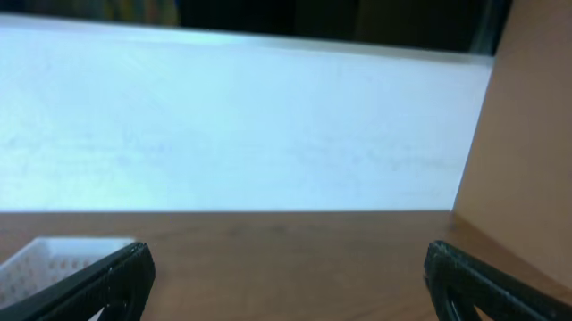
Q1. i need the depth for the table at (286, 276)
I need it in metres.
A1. 0.463

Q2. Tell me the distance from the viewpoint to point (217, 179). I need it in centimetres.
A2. 62.9

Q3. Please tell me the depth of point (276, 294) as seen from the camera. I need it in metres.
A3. 0.424

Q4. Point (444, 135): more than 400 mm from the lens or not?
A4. Yes.

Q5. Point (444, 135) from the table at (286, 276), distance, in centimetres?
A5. 49.6

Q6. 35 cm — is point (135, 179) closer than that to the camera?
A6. No.

